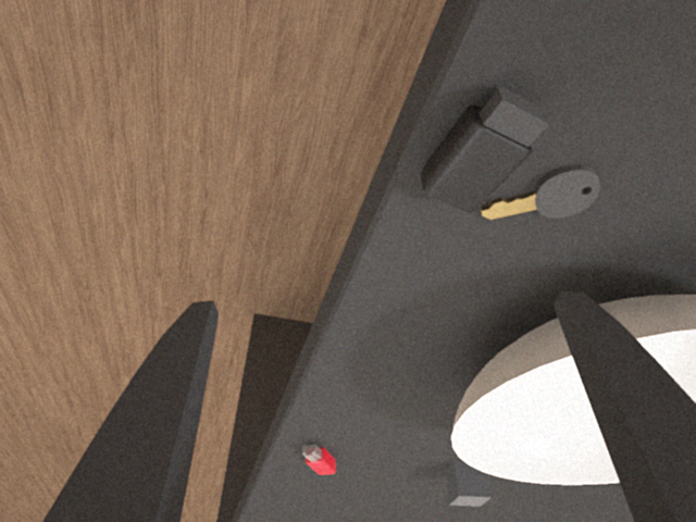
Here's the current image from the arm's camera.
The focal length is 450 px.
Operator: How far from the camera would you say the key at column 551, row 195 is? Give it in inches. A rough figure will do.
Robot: approximately 7 in
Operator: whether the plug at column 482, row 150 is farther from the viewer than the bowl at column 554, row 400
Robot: no
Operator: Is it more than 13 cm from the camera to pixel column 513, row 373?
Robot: yes
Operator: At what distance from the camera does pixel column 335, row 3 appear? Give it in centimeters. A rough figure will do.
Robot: approximately 76 cm
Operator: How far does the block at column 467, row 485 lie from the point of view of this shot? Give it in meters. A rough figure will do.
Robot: approximately 0.39 m
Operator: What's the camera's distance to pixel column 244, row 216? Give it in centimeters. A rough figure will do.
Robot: approximately 112 cm
